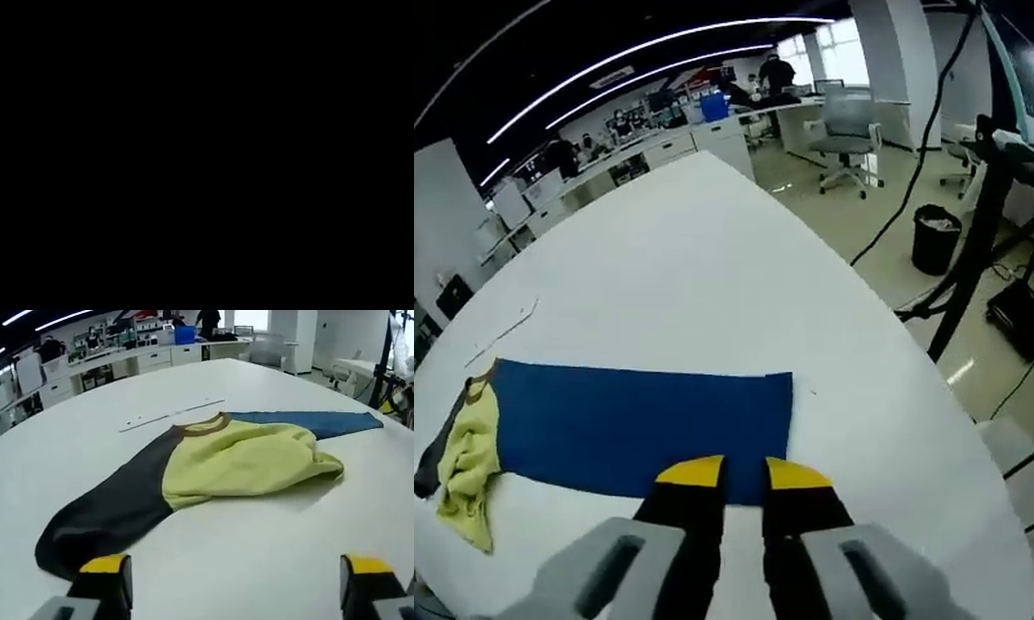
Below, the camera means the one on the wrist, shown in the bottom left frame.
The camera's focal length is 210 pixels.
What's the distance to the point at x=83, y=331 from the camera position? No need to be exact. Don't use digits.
One hundred sixty-three inches
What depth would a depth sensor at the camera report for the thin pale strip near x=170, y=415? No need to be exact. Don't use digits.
Twenty inches
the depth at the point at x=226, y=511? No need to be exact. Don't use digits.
Ten inches
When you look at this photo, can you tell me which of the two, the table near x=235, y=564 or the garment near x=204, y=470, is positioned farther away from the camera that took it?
The garment
